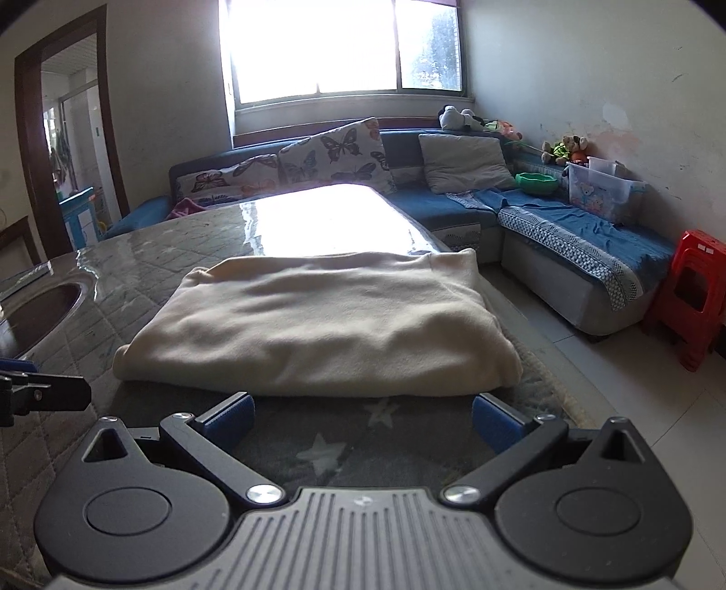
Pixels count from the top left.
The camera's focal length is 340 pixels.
Judging by eye, the blue corner sofa @ x=566, y=226 is 1.3 m from the camera.
For pixel x=173, y=267 versus pixel x=519, y=212, closer to the camera is pixel x=173, y=267.
The distance from the blue corner sofa @ x=566, y=226 to pixel x=289, y=185 is 1.4 m.
Of pixel x=91, y=162 and pixel x=289, y=185, the shallower in depth is pixel x=289, y=185.
From the viewpoint of this photo, pixel x=458, y=67 is 2.4 m away.
The distance from the camera to pixel x=107, y=369 is 0.2 m.
From where the picture was taken, pixel x=566, y=194 is about 1.6 m away.
